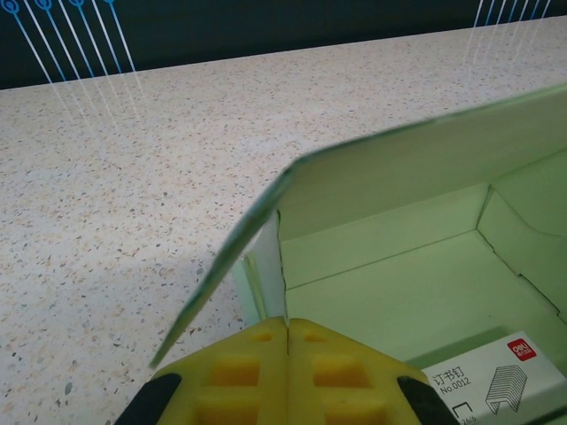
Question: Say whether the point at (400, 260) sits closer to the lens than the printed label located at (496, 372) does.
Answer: nope

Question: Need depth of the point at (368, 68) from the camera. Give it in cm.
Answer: 41.0 cm

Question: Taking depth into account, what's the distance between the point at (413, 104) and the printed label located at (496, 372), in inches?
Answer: 10.5 in

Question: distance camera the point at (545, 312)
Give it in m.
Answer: 0.177 m

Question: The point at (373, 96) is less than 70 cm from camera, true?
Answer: yep

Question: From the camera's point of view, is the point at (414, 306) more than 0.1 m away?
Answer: yep

